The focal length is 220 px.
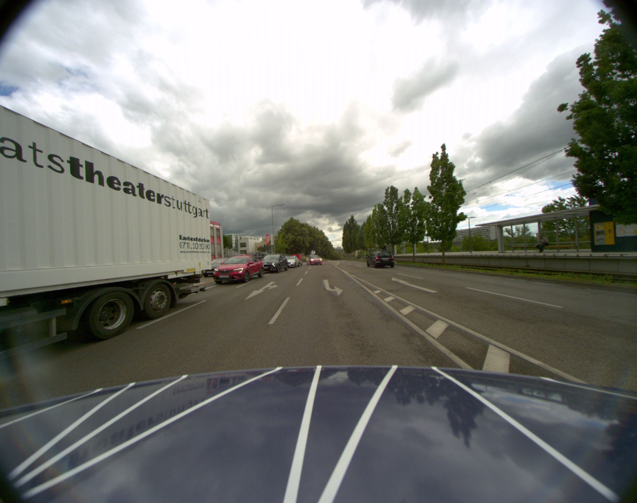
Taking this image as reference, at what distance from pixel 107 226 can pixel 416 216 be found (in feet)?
74.6

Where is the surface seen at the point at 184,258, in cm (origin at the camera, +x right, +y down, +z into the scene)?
(-413, 14, 683)

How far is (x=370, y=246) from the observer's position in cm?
3931

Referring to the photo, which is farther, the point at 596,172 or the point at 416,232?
the point at 416,232

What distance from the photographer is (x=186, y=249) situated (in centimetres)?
693

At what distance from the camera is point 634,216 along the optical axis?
6.81 m

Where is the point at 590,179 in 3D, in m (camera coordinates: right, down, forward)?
(9.93, -2.72, 8.20)

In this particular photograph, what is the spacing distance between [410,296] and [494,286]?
4436mm

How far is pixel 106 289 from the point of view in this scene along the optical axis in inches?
175

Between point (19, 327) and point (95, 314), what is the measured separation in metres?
0.90

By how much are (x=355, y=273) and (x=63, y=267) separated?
51.6ft

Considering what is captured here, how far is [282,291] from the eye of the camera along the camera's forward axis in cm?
1003

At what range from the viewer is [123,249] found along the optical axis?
476 centimetres

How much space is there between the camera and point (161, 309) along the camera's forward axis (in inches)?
231

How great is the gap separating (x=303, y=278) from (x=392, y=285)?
19.5 feet

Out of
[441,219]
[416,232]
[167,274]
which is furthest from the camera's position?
[416,232]

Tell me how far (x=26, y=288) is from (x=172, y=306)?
11.1 feet

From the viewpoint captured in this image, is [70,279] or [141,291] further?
[141,291]

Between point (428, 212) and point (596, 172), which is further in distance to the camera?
point (428, 212)

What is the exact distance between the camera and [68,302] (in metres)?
4.12

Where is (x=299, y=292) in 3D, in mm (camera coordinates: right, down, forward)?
(-869, 1661, 9695)

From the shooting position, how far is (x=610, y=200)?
7.43 metres

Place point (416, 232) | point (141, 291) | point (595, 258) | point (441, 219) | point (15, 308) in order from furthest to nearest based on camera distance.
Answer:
point (416, 232) > point (441, 219) > point (595, 258) > point (141, 291) > point (15, 308)
